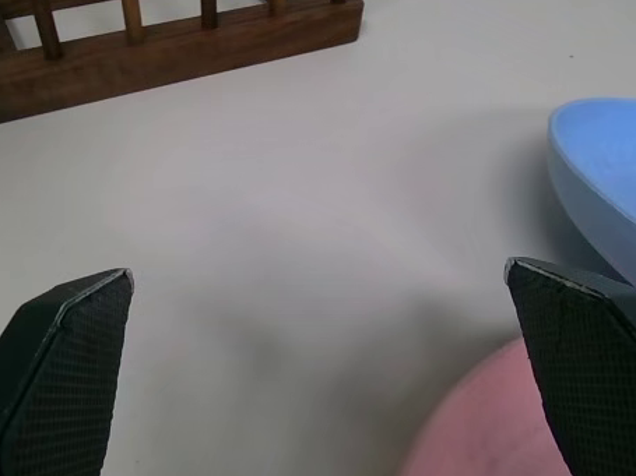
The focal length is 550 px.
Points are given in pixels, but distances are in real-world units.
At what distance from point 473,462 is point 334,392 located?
0.043 m

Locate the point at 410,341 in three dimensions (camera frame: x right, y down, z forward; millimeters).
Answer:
(30, 34, 184)

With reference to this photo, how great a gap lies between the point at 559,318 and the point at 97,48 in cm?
23.5

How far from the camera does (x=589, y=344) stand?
7.9 centimetres

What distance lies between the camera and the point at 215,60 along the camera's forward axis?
278mm

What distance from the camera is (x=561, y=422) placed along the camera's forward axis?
3.42 inches

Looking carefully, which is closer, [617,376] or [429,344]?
[617,376]

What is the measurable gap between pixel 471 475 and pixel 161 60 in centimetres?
22.1

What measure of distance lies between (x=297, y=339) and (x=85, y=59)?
163 millimetres

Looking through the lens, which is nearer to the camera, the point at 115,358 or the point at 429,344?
the point at 115,358

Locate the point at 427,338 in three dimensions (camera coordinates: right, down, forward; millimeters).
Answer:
(36, 33, 185)

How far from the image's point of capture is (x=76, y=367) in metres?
0.072

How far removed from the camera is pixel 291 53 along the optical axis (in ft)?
0.987

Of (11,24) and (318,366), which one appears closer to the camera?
(318,366)

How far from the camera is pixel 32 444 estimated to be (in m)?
0.060

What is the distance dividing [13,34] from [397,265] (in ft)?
0.811

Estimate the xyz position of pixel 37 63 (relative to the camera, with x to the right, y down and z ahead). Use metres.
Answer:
(-0.125, -0.078, 0.237)

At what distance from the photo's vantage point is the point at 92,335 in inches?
3.13

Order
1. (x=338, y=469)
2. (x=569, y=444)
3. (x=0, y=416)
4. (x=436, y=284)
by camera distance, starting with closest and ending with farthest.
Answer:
(x=0, y=416), (x=569, y=444), (x=338, y=469), (x=436, y=284)

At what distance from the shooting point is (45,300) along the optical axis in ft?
0.242

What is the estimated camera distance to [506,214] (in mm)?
227

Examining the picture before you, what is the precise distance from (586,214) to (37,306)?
16.9cm

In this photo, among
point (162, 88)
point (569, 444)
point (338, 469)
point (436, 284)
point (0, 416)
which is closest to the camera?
point (0, 416)
